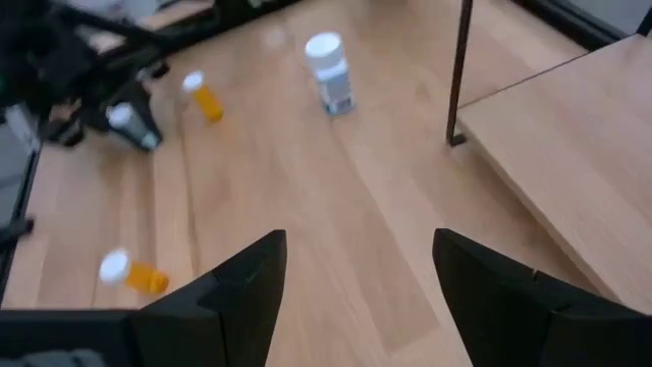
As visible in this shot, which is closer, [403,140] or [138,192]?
[403,140]

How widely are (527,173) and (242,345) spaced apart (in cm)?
26.6

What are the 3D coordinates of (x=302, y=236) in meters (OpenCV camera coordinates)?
(-0.025, 0.049, 0.327)

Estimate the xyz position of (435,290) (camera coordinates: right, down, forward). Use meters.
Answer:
(0.089, 0.086, 0.273)

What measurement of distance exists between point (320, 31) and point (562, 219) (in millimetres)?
426

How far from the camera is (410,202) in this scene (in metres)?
0.32

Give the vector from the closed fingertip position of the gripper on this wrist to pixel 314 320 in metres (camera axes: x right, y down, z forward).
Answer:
(-0.022, 0.096, 0.171)

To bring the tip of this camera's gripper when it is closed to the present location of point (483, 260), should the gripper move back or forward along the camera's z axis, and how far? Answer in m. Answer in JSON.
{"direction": "back", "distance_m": 0.029}

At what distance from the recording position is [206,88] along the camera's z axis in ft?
1.38

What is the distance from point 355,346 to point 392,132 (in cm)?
22.5

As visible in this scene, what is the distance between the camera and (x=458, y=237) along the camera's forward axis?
0.321 feet

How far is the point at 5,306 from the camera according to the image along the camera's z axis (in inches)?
14.10

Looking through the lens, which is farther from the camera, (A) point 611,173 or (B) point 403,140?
(B) point 403,140

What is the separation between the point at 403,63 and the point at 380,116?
96 millimetres

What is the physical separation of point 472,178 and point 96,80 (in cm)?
46.2

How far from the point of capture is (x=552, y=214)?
241mm

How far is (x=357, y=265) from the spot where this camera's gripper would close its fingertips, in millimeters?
197

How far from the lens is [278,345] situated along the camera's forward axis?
27.6 cm

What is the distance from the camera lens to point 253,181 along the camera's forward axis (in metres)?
0.38

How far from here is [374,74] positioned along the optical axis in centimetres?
43.2

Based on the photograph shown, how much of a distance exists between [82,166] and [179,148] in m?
0.15

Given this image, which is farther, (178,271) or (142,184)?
(142,184)

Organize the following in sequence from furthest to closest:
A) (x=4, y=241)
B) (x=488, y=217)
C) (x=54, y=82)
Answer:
1. (x=4, y=241)
2. (x=54, y=82)
3. (x=488, y=217)

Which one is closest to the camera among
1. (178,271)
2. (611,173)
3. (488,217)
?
(611,173)

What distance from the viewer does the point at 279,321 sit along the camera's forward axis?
0.29 metres

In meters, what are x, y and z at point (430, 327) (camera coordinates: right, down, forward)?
(0.081, 0.111, 0.259)

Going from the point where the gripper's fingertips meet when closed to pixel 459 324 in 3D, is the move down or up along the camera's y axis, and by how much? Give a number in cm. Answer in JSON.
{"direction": "down", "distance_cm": 1.9}
